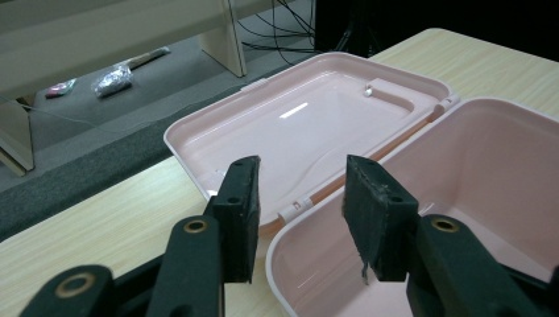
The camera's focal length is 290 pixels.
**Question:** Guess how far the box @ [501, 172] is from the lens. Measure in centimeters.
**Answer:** 23.8 cm

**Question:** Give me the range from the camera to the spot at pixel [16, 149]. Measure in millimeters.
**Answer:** 1313 mm

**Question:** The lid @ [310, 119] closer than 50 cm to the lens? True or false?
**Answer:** True

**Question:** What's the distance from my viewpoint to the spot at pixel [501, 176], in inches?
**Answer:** 9.4 in

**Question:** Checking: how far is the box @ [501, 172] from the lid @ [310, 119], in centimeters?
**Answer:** 16.8 cm

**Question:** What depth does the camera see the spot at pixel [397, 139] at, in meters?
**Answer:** 0.207 m

